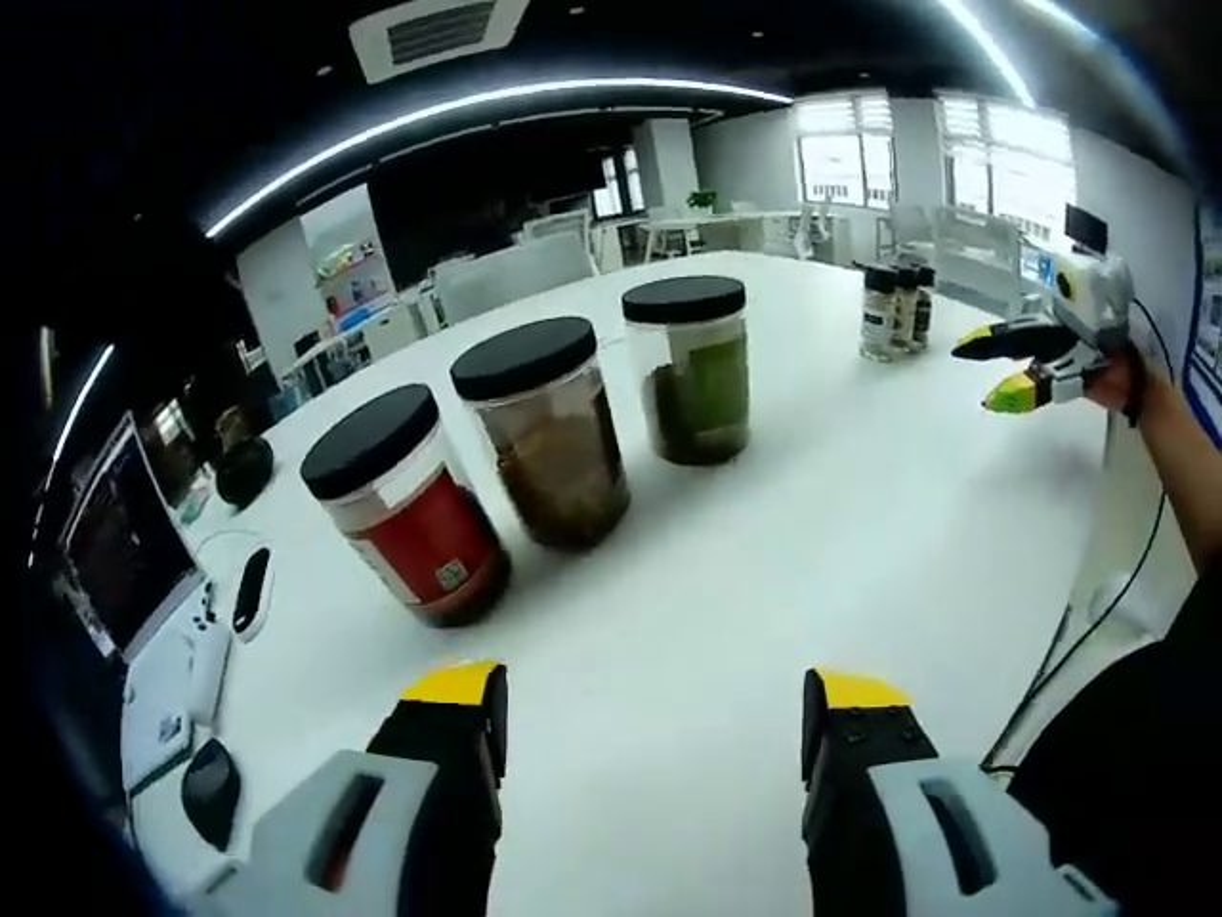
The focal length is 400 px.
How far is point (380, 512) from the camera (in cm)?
16.0
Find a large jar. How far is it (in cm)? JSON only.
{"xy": [531, 381], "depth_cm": 18.0}
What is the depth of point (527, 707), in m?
0.172
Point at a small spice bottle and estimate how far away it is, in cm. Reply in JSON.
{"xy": [881, 277], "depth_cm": 33.0}
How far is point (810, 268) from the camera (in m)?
0.815
